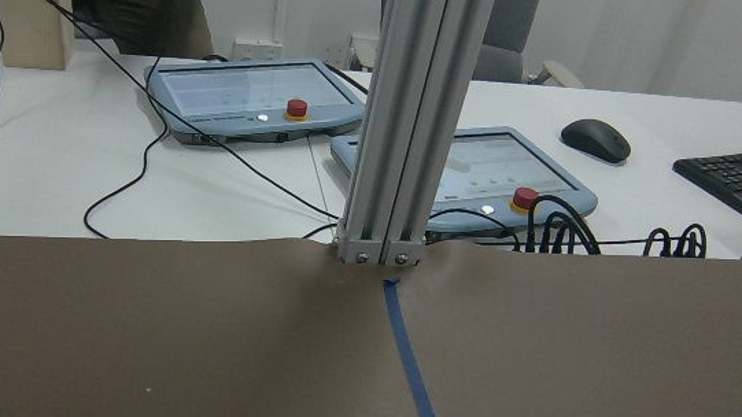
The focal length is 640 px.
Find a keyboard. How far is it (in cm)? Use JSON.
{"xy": [716, 176], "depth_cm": 91.8}
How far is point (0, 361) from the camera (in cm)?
37.3
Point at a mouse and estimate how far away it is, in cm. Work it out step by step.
Position in the image: (594, 137)
Edges: (568, 126), (630, 152)
Apparent span = √((630 - 568)² + (152 - 126)²) = 67 px
True span ≈ 9.6 cm
Depth = focal length × true span / apparent span = 640 × 9.6 / 67 = 91.7 cm
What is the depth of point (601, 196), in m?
0.856
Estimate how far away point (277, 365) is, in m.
0.398
